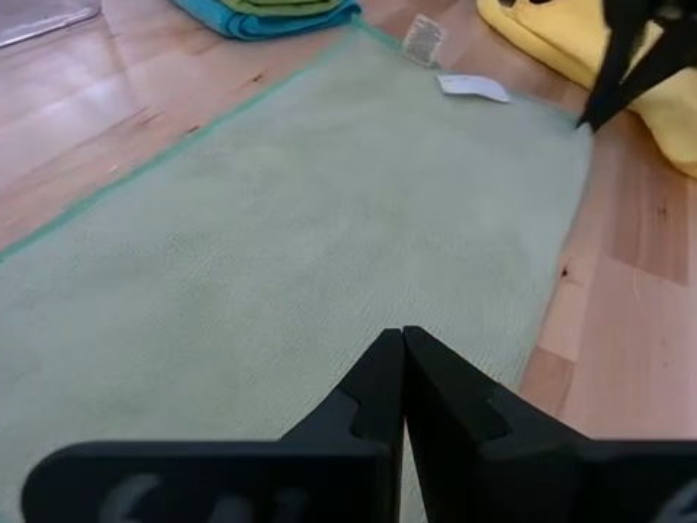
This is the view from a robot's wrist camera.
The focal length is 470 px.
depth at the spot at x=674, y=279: 226 millimetres
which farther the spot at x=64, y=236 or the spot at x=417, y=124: the spot at x=417, y=124
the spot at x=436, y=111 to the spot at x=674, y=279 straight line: 175 millimetres
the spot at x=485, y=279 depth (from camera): 214 millimetres
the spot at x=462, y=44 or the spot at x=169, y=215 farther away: the spot at x=462, y=44
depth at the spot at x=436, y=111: 317 millimetres
